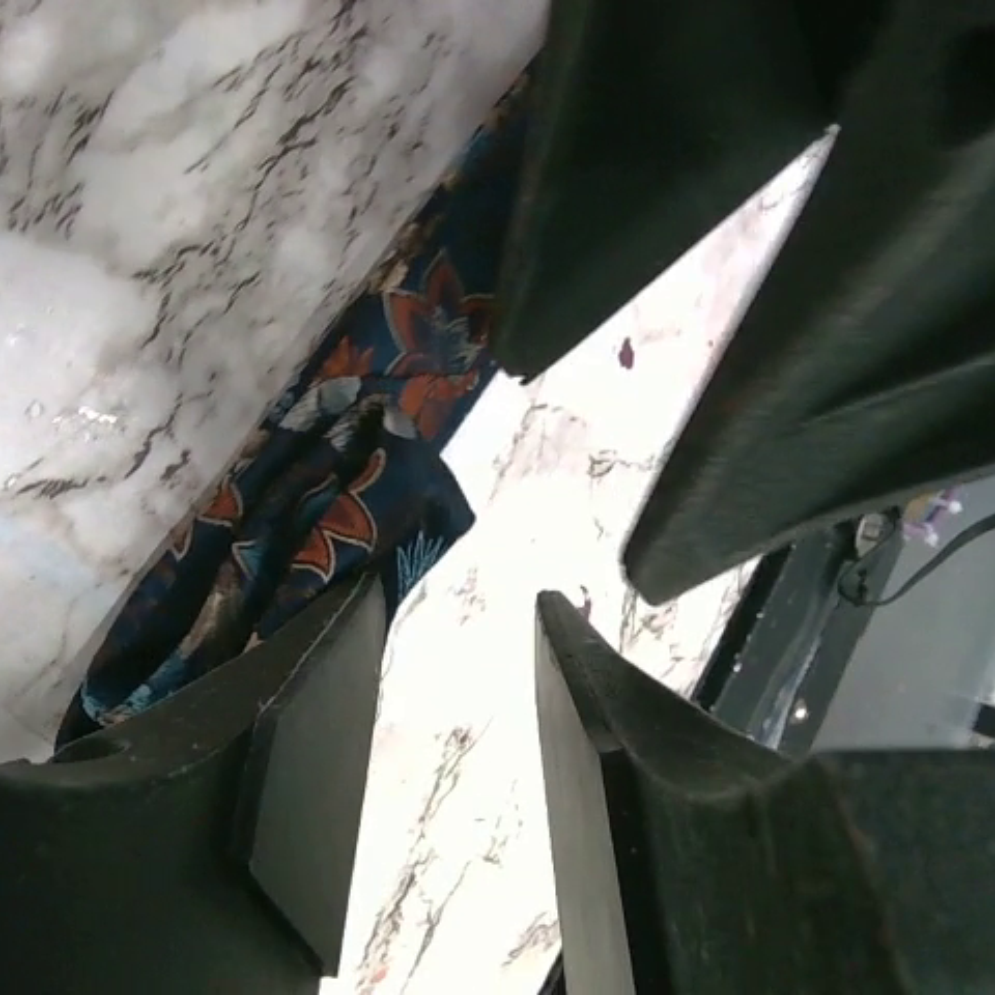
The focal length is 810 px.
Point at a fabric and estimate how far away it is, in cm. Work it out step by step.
Location: (340, 488)
Endpoints: (280, 401), (459, 535)
Span in the image = sqrt((459 - 280)^2 + (535 - 401)^2) = 224 px
Physical span ≈ 4.4 cm
Distance = focal length * physical span / span in the image = 810 * 4.4 / 224 = 15.9 cm
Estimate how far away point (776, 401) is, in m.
0.098
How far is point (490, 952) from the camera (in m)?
0.256
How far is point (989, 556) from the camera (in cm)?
65.5
